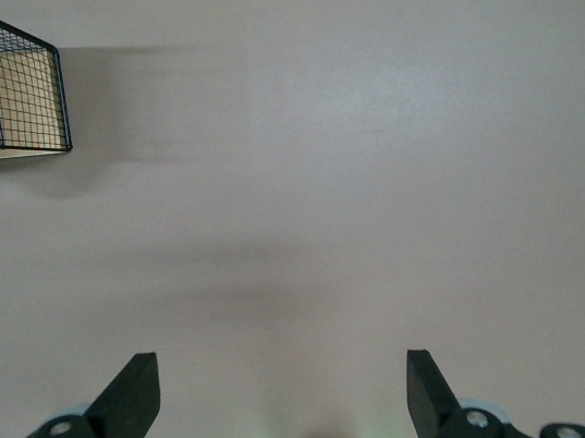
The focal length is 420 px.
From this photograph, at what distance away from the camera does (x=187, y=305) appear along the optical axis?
0.692m

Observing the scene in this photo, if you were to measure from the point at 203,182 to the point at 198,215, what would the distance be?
5.2 cm

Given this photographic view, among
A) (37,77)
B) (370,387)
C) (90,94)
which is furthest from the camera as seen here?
(370,387)

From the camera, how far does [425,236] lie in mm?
658

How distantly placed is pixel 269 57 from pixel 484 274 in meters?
0.477

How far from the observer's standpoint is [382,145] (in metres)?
0.640

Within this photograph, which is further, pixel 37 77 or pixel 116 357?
pixel 116 357

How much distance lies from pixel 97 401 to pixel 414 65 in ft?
2.040

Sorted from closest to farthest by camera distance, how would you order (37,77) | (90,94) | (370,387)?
(37,77) < (90,94) < (370,387)

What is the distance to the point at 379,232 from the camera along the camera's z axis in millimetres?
660

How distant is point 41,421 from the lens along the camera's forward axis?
2.403 feet

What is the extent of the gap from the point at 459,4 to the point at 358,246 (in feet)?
1.297

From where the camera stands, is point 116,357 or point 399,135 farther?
point 116,357

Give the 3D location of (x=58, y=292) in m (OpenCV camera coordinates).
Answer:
(-0.378, 0.119, 0.699)

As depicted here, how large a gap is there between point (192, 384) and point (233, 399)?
7.3 centimetres

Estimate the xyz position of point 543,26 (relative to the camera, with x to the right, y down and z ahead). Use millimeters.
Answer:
(377, -289, 603)

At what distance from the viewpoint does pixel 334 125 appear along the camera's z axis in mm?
639

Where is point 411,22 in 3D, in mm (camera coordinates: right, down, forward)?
(178, -295, 612)

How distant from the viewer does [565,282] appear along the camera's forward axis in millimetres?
657

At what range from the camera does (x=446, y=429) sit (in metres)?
0.103

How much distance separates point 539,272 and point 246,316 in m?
0.475

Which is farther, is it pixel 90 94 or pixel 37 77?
pixel 90 94

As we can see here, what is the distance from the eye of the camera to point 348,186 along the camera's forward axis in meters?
0.652
